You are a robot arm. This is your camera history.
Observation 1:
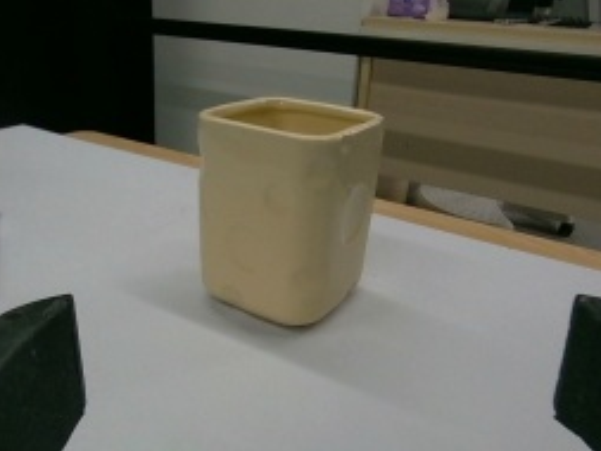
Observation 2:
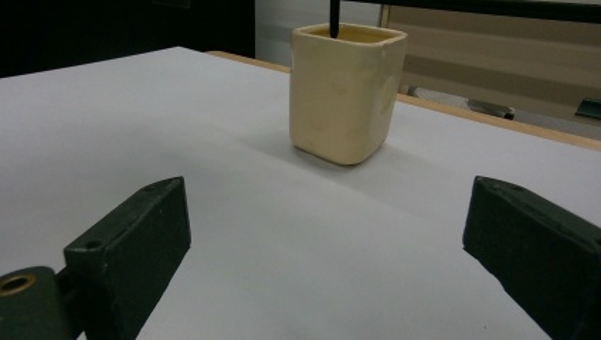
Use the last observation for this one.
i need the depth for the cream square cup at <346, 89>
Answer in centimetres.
about 23.8 cm
